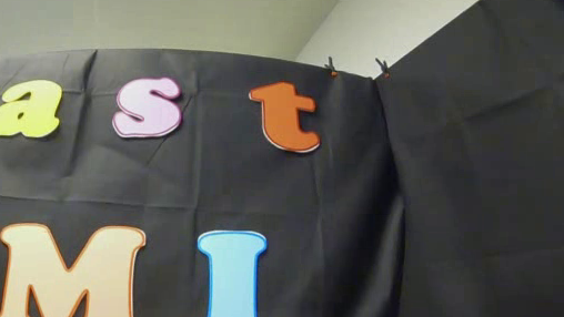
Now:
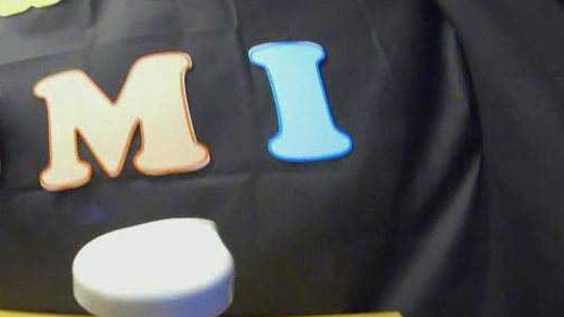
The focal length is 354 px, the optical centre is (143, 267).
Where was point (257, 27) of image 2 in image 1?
[212, 209]
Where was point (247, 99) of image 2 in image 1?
[186, 284]
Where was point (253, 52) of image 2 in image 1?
[202, 239]
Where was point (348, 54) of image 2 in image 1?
[288, 243]
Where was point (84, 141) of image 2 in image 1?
[35, 299]
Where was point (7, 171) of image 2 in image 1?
out of view
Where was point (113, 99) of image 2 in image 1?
[69, 265]
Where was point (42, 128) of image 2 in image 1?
[1, 274]
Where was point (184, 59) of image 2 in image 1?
[140, 236]
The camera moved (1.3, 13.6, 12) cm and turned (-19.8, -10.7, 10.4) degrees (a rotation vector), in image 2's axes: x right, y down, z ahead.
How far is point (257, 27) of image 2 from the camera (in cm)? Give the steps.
Same point in image 1: (212, 209)
Lens distortion: too large to triangulate
Estimated depth ≈ 58.9 cm
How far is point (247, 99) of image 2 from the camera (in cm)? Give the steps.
Same point in image 1: (186, 284)
Lens distortion: too large to triangulate
Estimated depth ≈ 63.6 cm
